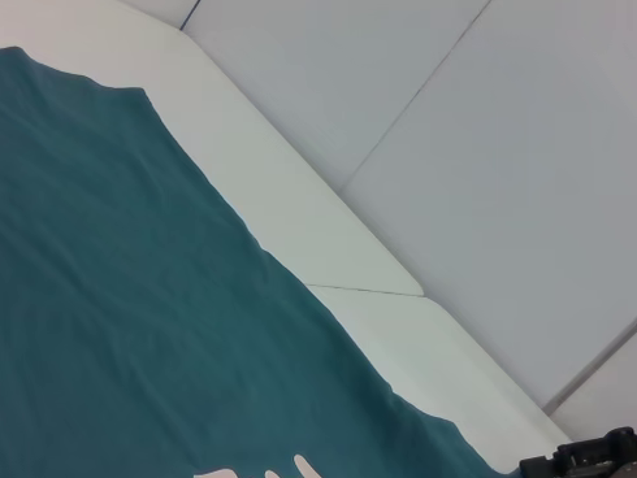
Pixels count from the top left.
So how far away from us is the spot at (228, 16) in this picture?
Approximately 114.9 centimeters
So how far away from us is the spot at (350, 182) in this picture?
Approximately 103.5 centimeters
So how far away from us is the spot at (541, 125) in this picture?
Approximately 89.4 centimeters
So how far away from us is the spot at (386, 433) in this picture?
Approximately 57.5 centimeters
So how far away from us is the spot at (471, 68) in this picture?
Approximately 94.2 centimeters
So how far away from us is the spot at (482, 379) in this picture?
Approximately 83.5 centimeters
